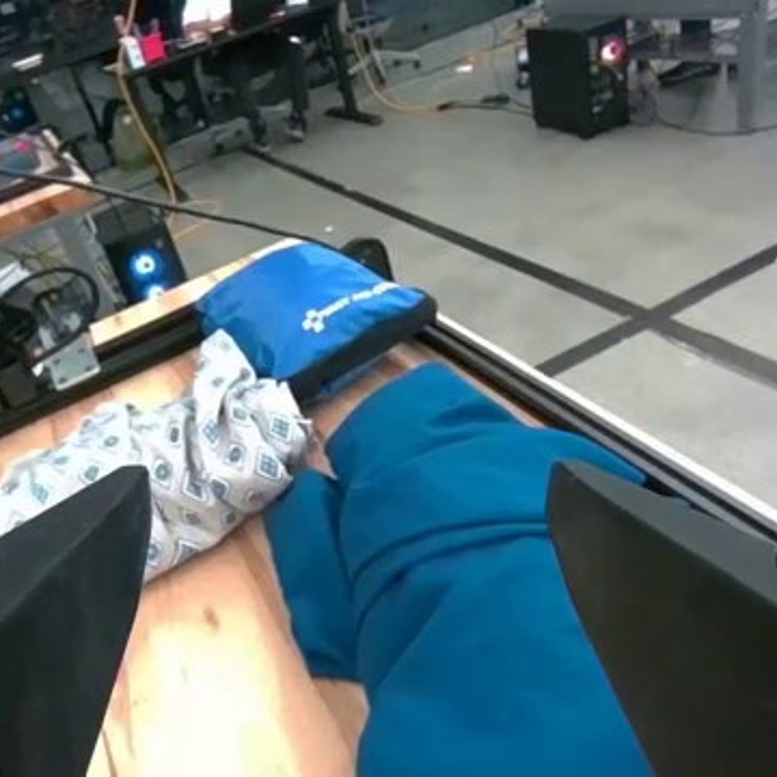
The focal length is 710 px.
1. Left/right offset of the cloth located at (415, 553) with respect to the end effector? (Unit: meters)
right: 0.048
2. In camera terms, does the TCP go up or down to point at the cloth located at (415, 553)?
down
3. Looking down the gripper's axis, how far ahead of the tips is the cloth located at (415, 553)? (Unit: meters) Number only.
0.211
